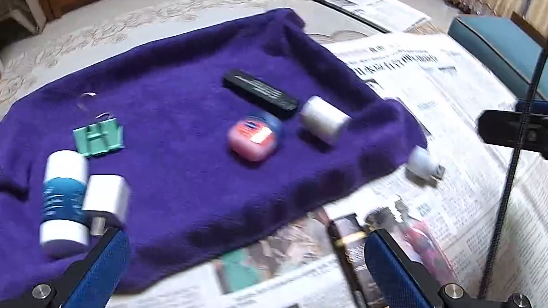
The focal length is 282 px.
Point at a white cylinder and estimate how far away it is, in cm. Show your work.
Pixel: (322, 117)
Edges: (302, 106), (340, 131)
Span in the image = sqrt((340 - 302)^2 + (131 - 106)^2) = 45 px
Actual span ≈ 3.6 cm
Depth = focal length * actual span / span in the image = 282 * 3.6 / 45 = 22.6 cm
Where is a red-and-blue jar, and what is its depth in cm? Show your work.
Pixel: (254, 137)
Edges: (237, 154), (275, 117)
Span in the image = sqrt((275 - 237)^2 + (154 - 117)^2) = 53 px
Actual span ≈ 4.2 cm
Depth = focal length * actual span / span in the image = 282 * 4.2 / 53 = 22.3 cm
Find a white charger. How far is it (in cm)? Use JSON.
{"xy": [106, 196], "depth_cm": 16.9}
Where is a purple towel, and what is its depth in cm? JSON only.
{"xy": [178, 117], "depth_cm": 24.7}
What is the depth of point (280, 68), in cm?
29.1
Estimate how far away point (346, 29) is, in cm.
36.8
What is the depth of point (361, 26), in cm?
37.9
